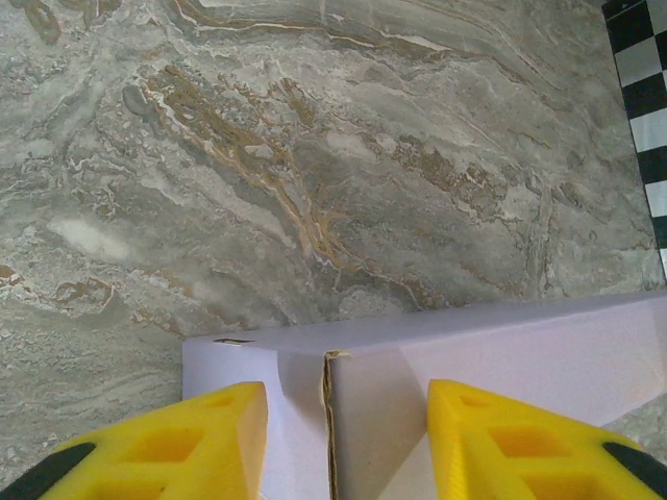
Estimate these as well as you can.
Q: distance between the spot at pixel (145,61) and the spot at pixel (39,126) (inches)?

2.3 inches.

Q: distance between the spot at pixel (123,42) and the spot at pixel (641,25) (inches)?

20.9 inches.

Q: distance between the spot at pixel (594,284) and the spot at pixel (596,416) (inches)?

12.5 inches.

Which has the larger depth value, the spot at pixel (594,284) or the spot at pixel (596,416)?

The spot at pixel (594,284).

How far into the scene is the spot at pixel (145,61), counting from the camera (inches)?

8.0 inches.

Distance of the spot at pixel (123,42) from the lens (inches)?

7.9 inches.

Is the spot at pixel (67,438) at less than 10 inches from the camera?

Yes.

